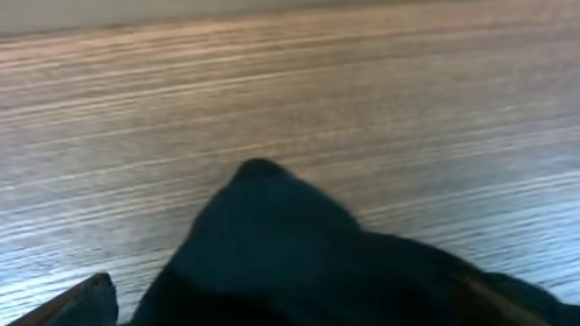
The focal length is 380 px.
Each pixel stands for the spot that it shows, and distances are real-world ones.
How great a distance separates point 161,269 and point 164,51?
0.09m

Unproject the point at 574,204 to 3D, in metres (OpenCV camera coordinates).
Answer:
(0.122, 0.018, 0.163)

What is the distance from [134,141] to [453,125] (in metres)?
0.14

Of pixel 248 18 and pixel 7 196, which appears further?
pixel 248 18

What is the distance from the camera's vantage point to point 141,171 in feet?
0.48

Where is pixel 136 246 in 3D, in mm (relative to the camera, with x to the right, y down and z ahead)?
(-56, 30, 136)

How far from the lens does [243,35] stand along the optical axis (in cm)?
17.0

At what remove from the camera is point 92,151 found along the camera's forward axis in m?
0.14

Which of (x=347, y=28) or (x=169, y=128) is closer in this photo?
(x=169, y=128)

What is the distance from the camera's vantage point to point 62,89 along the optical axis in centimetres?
15.2

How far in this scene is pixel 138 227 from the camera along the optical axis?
0.14 meters

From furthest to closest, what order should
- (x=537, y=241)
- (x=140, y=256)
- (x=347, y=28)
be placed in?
(x=347, y=28)
(x=537, y=241)
(x=140, y=256)

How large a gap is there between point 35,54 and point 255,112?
3.77 inches

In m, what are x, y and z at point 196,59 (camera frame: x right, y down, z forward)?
(-0.041, -0.045, 0.163)

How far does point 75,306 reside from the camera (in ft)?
0.25

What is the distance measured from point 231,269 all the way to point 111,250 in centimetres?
4.4

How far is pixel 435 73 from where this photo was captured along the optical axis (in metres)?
0.17

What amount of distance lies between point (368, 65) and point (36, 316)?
15.1 cm

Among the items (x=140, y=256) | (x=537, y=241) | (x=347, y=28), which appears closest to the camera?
(x=140, y=256)

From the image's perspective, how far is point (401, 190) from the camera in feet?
0.51

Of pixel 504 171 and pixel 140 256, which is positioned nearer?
pixel 140 256

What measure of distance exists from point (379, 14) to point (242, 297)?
142mm

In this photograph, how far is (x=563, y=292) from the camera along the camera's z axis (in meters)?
0.15
